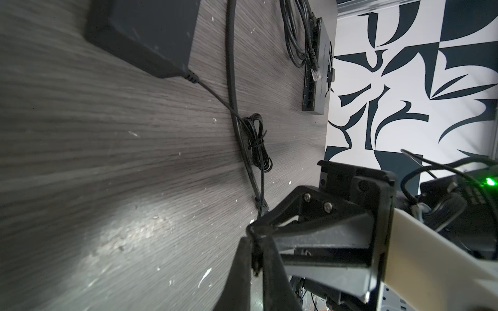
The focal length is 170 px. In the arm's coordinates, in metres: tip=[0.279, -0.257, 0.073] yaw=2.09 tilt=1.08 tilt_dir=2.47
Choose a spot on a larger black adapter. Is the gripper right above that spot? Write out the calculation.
Larger black adapter: pixel (144, 30)
Going straight down, the gripper lands at: (179, 219)
Offset right in the image ~ -0.031 m
Offset up in the image ~ 0.097 m
Image right, in the arm's axes = (cos(yaw), sin(yaw)) = (cos(2.09), sin(2.09)) = (-0.496, 0.868)
Image up, in the arm's axes = (-sin(yaw), cos(yaw)) = (-0.868, -0.496)
Move = offset right * image right + offset up * image up = -0.031 * (-0.496, 0.868) + 0.097 * (-0.868, -0.496) = (-0.069, -0.075) m
Target = tip + move = (0.279, -0.257) + (-0.069, -0.075) = (0.210, -0.332) m
Length of the move = sqrt((-0.069)**2 + (-0.075)**2) = 0.102 m
Lined up (within 0.02 m)? 0.102 >= 0.02, so no
